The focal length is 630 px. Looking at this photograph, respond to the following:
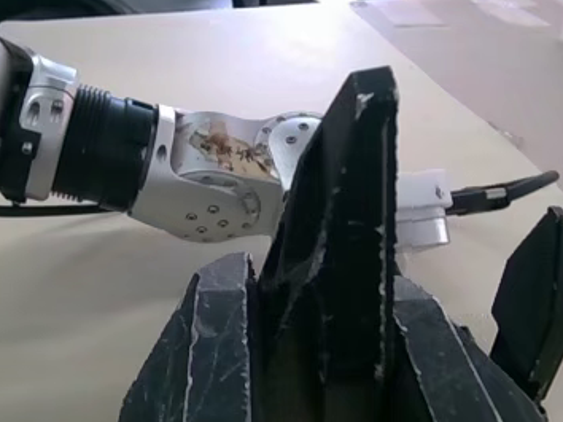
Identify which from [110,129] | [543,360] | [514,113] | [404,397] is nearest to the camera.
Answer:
[404,397]

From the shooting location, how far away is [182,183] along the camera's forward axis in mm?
285

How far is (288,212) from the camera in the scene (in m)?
0.08

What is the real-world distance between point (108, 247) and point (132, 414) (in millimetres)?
309

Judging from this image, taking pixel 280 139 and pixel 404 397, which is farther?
pixel 280 139

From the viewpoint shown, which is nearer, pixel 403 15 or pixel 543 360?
pixel 543 360

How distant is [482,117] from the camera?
515mm

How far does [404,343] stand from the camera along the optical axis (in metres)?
0.07

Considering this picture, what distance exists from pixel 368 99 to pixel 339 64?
1.775ft

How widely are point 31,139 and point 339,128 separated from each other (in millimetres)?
227

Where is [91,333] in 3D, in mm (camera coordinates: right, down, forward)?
(-94, 61, 308)

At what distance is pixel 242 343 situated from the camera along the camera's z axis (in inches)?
2.65

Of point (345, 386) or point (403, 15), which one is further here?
point (403, 15)

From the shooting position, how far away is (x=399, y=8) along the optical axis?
73.5 cm

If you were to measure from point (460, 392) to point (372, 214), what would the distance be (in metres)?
0.02

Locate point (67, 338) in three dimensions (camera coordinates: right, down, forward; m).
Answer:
(-0.105, 0.063, 0.305)

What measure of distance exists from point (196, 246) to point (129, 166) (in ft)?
0.32

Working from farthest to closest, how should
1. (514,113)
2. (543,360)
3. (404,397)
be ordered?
(514,113) > (543,360) > (404,397)

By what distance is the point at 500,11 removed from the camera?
73.8cm

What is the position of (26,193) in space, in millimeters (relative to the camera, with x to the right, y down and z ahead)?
(-116, -8, 281)

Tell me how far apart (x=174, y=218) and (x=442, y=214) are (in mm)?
127

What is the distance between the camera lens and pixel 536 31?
692 millimetres

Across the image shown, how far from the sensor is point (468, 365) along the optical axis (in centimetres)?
6.8
